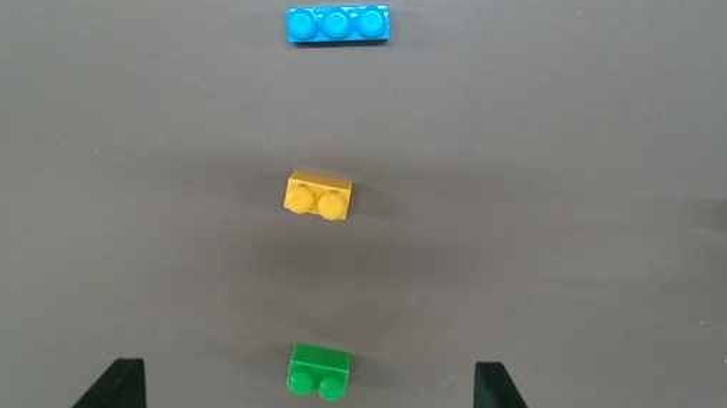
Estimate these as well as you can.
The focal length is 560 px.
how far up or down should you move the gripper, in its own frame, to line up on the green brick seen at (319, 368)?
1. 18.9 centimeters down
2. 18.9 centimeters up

1.

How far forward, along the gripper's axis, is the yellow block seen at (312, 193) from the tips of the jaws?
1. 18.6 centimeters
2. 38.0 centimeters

2.

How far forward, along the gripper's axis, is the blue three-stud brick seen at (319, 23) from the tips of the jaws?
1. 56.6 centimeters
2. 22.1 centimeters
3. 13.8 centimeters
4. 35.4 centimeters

4.

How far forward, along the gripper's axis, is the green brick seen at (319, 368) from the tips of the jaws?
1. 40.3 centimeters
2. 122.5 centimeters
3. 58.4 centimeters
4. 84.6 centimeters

1.

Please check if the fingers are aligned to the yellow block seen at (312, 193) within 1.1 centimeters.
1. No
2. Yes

1.

